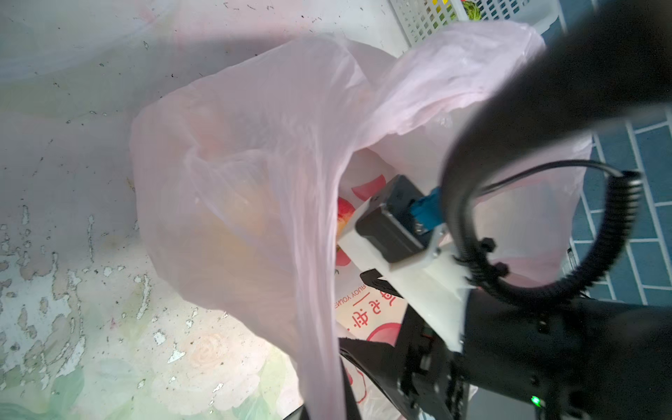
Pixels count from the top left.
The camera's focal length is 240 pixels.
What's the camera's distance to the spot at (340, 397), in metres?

0.067 metres.

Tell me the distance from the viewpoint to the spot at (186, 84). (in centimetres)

26.7 centimetres.

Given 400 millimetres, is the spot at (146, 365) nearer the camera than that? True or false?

True.

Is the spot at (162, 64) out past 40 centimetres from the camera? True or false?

False.

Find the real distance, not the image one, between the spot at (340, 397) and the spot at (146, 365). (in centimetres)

26.7 centimetres.

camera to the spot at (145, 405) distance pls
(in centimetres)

23.4 centimetres.

